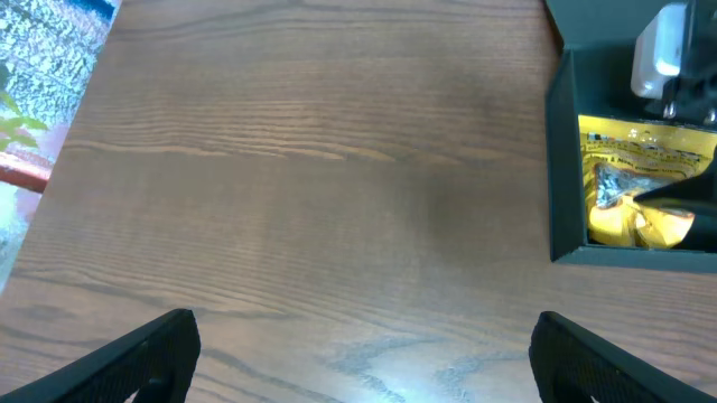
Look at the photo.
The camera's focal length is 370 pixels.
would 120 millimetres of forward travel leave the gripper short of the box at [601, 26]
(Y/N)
Y
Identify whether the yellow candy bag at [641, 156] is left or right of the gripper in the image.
right
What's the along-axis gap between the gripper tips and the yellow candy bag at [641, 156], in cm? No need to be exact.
~23 centimetres
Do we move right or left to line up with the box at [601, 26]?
right
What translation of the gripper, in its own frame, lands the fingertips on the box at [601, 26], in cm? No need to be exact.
right 21 centimetres, up 7 centimetres, forward 29 centimetres
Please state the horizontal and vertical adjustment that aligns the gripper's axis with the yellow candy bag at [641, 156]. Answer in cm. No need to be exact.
right 25 centimetres, down 3 centimetres
